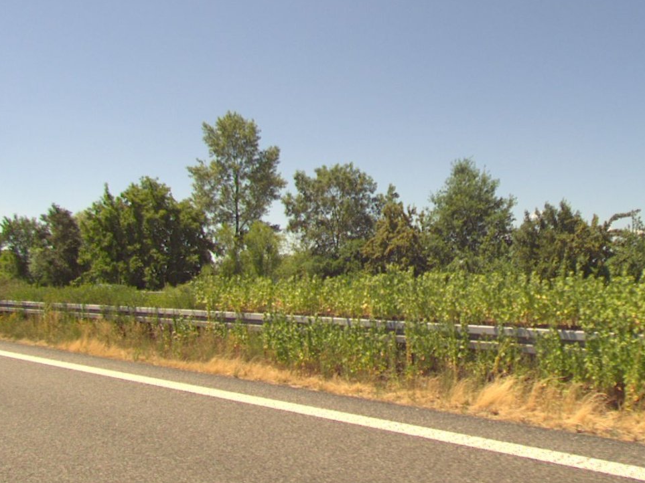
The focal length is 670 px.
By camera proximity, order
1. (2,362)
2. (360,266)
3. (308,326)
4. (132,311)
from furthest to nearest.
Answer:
(360,266), (132,311), (2,362), (308,326)

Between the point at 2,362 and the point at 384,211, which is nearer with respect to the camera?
the point at 2,362

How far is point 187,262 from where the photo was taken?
56878mm

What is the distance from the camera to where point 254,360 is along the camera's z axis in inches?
434

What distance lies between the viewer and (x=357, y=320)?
9979 mm

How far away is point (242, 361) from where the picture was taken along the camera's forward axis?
11329 mm

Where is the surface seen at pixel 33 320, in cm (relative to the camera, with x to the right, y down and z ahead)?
(-712, 193, 1703)

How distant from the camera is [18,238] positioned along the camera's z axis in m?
75.4

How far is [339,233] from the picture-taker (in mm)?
44178

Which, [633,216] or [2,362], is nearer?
[2,362]

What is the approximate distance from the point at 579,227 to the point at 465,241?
21.5 ft

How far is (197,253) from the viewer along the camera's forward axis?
58.6 m

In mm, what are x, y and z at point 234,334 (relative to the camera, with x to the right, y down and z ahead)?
(-1530, 1578, 11768)

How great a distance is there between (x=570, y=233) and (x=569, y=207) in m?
1.23

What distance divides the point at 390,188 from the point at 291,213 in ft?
22.4

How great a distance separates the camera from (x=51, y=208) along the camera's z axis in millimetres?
69722

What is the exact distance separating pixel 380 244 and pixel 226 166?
81.3ft

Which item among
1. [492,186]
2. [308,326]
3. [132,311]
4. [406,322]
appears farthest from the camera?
[492,186]

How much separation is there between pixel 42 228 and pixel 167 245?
18.0 m

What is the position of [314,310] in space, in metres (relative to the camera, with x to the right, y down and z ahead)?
(-0.13, 1.10, 11.01)

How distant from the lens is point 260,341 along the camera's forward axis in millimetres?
11188

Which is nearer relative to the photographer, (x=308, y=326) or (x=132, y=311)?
(x=308, y=326)

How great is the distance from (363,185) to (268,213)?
20122mm
